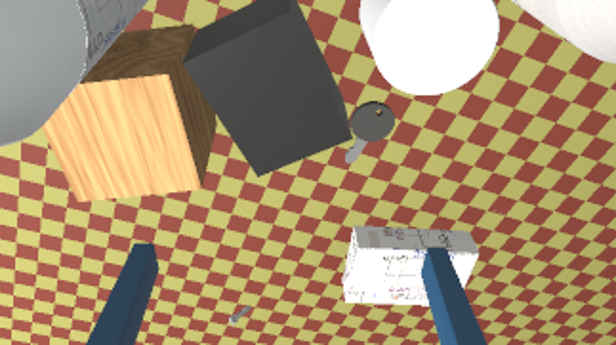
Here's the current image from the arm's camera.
the key left or right of hand: right
gripper tip distance to the box at [397, 262] (mm): 190
fingertips to the block at [136, 121] (mm): 102
